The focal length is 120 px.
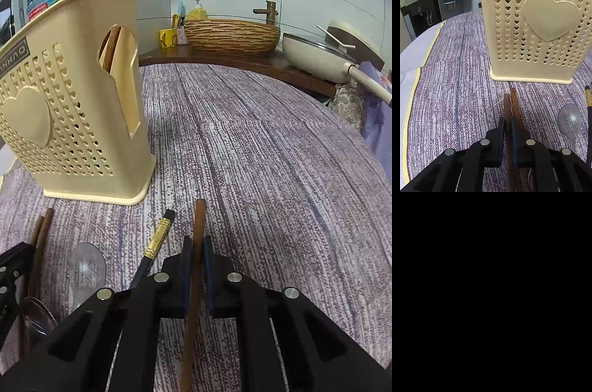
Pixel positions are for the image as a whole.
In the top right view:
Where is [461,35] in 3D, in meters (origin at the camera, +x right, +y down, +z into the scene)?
(-0.089, -0.147, 0.250)

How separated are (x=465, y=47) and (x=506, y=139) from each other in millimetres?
196

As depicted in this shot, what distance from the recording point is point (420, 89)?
0.17 m

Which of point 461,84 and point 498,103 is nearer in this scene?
point 498,103

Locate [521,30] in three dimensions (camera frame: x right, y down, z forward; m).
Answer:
(0.024, -0.064, 0.096)

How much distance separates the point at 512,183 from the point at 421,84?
19.8 cm

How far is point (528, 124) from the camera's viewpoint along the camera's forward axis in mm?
126

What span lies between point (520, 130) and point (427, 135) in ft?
0.38

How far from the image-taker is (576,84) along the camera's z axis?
15.0cm

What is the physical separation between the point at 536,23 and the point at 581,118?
0.399 ft

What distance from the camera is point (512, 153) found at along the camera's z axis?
0.11 metres

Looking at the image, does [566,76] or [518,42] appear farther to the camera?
[566,76]

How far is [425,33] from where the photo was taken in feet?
0.98

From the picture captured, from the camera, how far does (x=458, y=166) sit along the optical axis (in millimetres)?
67

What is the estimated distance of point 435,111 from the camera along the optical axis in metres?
0.14

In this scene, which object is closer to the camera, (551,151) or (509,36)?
(551,151)

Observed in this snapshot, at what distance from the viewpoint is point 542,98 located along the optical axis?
0.14 meters
